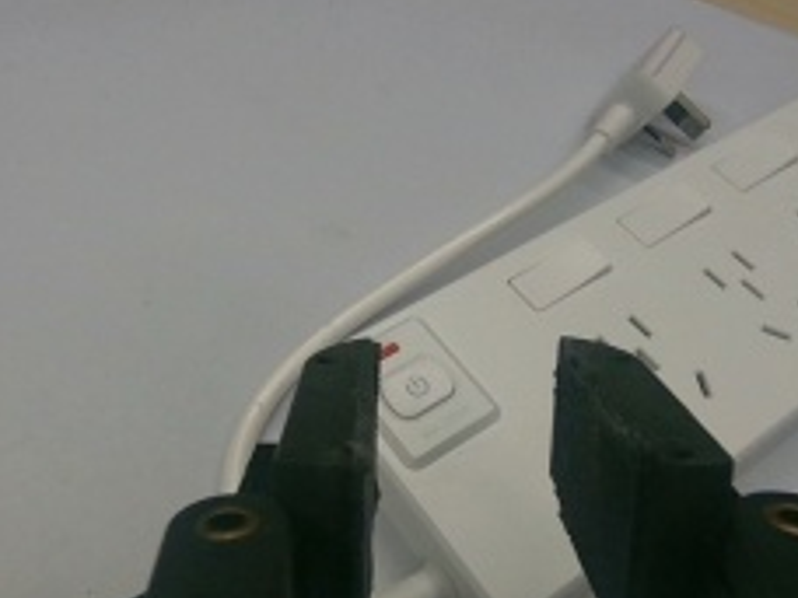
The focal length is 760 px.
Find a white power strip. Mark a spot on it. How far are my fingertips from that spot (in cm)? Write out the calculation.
Where the fingertips would meet: pixel (458, 400), depth ≈ 11.2 cm
White power strip: pixel (771, 260), depth ≈ 22.6 cm
Ahead = object depth - fingertip depth = 22.6 - 11.2 = 11.4 cm
Right of the fingertips ≈ 10.3 cm
Down from the fingertips ≈ -3.5 cm
Total distance = √(ahead² + right² + down²) = √(11.4² + 10.3² + (-3.5)²) = 15.8 cm
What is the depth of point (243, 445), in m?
0.209
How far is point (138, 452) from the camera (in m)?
0.212
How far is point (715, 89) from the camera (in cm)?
31.4
